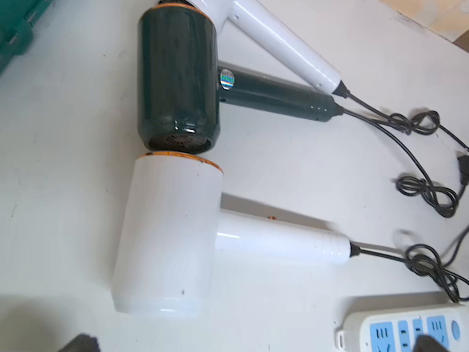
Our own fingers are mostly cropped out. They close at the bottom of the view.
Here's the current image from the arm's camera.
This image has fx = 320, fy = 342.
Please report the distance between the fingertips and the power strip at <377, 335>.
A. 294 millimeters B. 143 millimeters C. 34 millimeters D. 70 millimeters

A.

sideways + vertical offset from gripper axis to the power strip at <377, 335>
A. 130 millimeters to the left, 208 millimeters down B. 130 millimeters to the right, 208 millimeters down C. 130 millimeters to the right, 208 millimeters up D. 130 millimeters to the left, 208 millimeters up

B.

